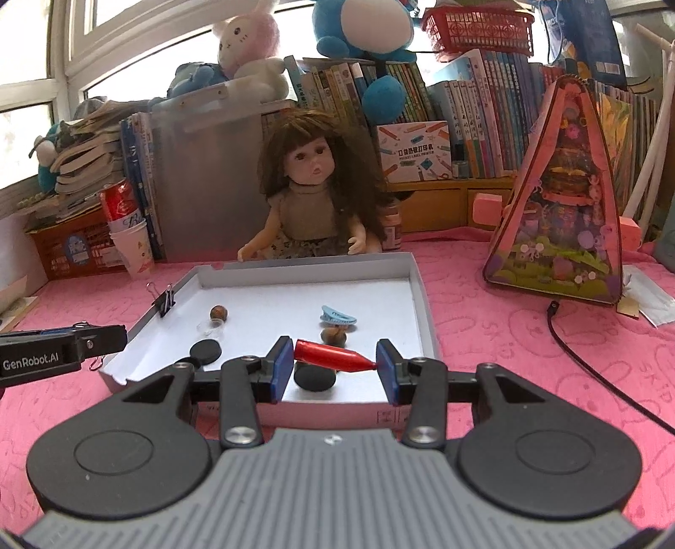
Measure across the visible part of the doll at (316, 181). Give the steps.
True span ≈ 17.7 cm
Edge pixels: (261, 185), (383, 178)
Span in pixels = √((383 − 261)² + (185 − 178)²) = 122 px
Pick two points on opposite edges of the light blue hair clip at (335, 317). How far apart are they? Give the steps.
True span ≈ 3.2 cm
Edge pixels: (323, 312), (351, 325)
Span in pixels = √((351 − 323)² + (325 − 312)²) = 31 px
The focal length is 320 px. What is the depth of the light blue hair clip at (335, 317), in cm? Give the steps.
Distance = focal length × true span ÷ span in pixels = 320 × 3.2 ÷ 31 = 33.0 cm
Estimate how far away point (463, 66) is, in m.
0.41
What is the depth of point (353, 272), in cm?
39.6
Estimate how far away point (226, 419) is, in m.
0.06
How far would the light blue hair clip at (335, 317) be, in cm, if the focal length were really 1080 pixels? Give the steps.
Distance = focal length × true span ÷ span in pixels = 1080 × 3.2 ÷ 31 = 111.5 cm
